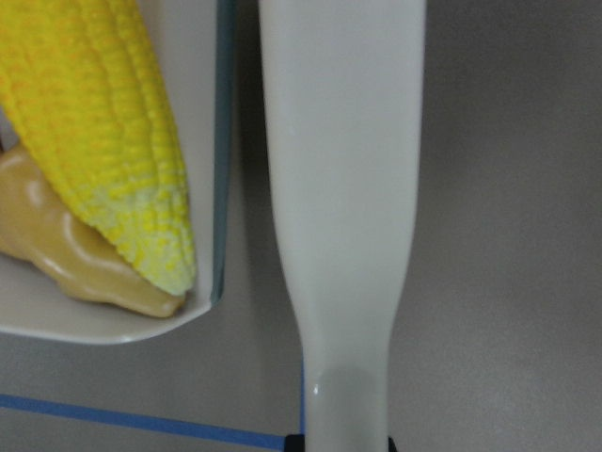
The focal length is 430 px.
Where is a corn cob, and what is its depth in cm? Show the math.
Location: (85, 103)
Edge pixels: (37, 162), (174, 123)
Apparent size = sqrt((174 - 37)^2 + (162 - 123)^2) = 142 px
Actual size ≈ 5.1 cm
Distance = focal length * actual size / apparent size = 430 * 5.1 / 142 = 15.4 cm
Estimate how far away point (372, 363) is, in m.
0.12
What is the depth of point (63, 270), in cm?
17.3
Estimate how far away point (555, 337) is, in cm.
20.4
